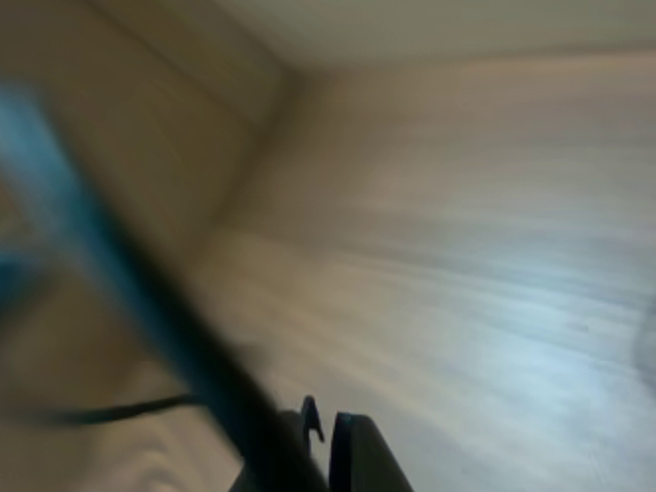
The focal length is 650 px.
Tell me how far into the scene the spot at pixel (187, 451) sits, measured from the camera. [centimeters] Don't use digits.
seventy-nine centimetres
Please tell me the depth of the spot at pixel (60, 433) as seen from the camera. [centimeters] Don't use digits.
ninety-two centimetres
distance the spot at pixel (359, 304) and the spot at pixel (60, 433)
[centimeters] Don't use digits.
fifty-two centimetres
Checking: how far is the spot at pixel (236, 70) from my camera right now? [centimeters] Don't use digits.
ninety-nine centimetres
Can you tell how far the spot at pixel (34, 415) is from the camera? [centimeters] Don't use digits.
ninety centimetres
